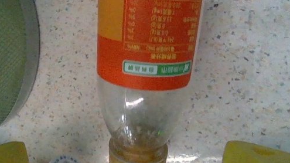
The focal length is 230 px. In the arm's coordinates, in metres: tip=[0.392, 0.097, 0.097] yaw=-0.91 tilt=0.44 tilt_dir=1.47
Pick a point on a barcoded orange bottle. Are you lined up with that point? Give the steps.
Barcoded orange bottle: pixel (146, 35)
Spot straight below the gripper: (145, 119)
Offset right in the picture ≈ 0.004 m
Offset up in the picture ≈ 0.046 m
Picture right, in the arm's axes = (cos(yaw), sin(yaw)) = (cos(-0.91), sin(-0.91)) = (0.614, -0.790)
Picture up, in the arm's axes = (-sin(yaw), cos(yaw)) = (0.790, 0.614)
Move = offset right × picture right + offset up × picture up = 0.004 × (0.614, -0.790) + 0.046 × (0.790, 0.614) = (0.039, 0.025) m
New position = tip + move = (0.392, 0.097) + (0.039, 0.025) = (0.431, 0.122) m
Distance to move = √(0.039² + 0.025²) = 0.046 m
Lined up (within 0.02 m)? 0.046 ≥ 0.02, so no
